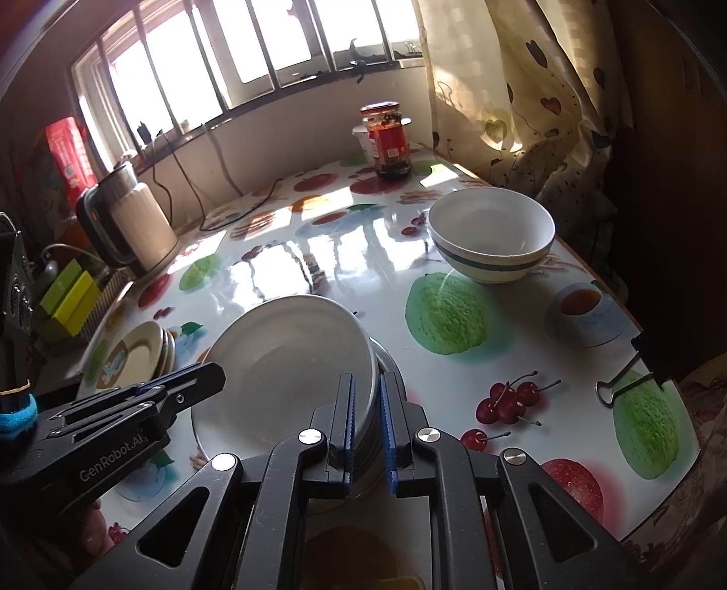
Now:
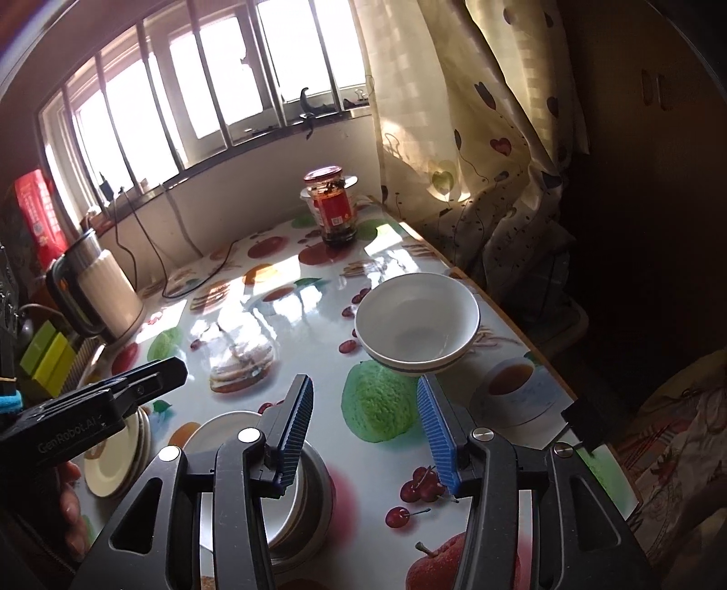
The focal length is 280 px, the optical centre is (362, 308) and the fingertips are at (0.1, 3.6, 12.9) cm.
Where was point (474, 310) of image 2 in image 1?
[548, 221]
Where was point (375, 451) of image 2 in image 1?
[445, 364]
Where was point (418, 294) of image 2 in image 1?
[489, 205]
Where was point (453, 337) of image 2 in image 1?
[529, 241]
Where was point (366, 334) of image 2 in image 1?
[441, 231]
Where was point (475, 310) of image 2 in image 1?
[550, 221]
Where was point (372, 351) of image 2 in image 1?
[449, 244]
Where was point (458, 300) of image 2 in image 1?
[530, 212]
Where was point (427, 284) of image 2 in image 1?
[497, 197]
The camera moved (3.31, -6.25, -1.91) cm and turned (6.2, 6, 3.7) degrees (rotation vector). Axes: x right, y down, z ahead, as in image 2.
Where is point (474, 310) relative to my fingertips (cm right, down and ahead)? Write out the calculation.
Match in image 1: (548, 221)
Lens distortion: too large to triangulate
Depth by eye: about 23.1 cm
Right of the camera: about 9.8 cm
Down from the camera: about 0.2 cm
From the fingertips = (right, down, depth) - fingertips = (9.8, 0.2, 23.1) - (0.1, 3.6, 12.9) = (9.7, -3.4, 10.2) cm
Between the fingers? no
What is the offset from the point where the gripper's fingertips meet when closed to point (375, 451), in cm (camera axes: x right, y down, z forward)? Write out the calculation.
Match in image 1: (445, 364)
Lens distortion: too large to triangulate
Depth by eye: about 21.5 cm
Right of the camera: about 1.0 cm
Down from the camera: about 12.1 cm
From the fingertips = (right, down, depth) - fingertips = (1.0, 12.1, 21.5) - (0.1, 3.6, 12.9) = (0.9, 8.5, 8.6) cm
Between the fingers? no
